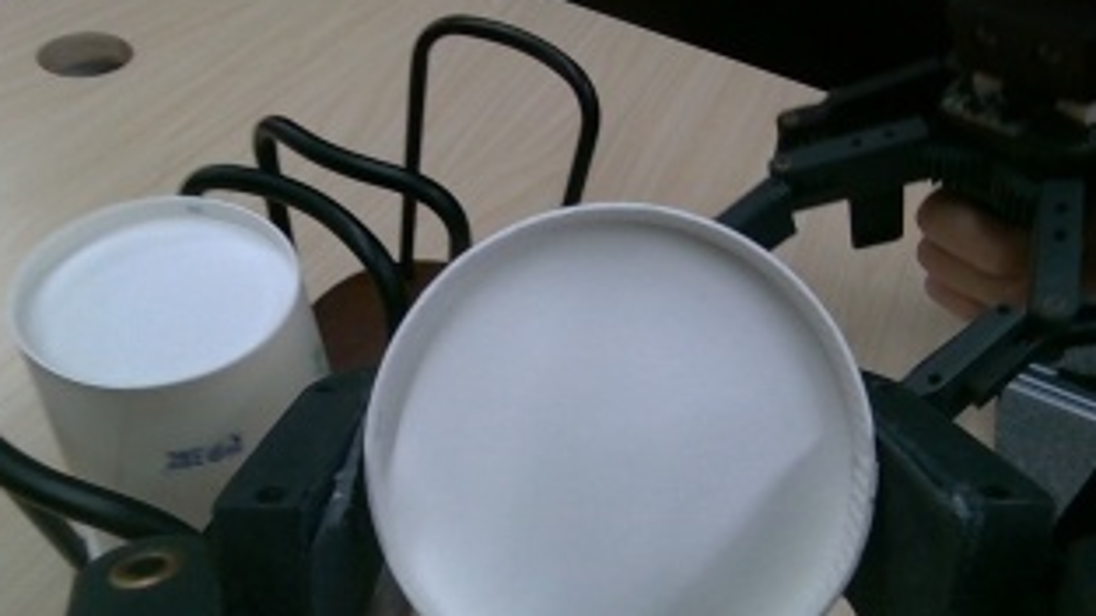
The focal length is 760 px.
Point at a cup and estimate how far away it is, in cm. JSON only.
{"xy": [173, 348], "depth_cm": 13.9}
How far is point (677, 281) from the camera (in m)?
0.082
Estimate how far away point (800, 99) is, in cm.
49.6
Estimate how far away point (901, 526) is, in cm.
7.8
